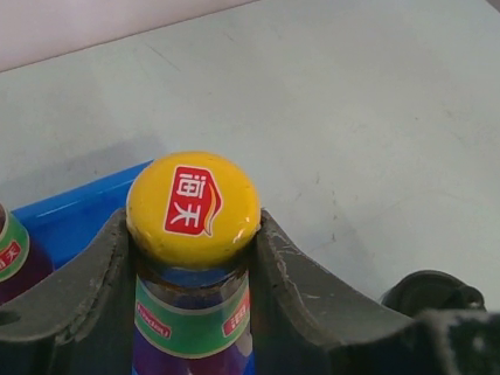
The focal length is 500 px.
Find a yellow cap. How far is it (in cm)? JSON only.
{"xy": [193, 202], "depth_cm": 12.0}
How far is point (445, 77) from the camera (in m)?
0.563
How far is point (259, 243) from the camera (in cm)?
11.6
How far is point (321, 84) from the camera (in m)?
0.547
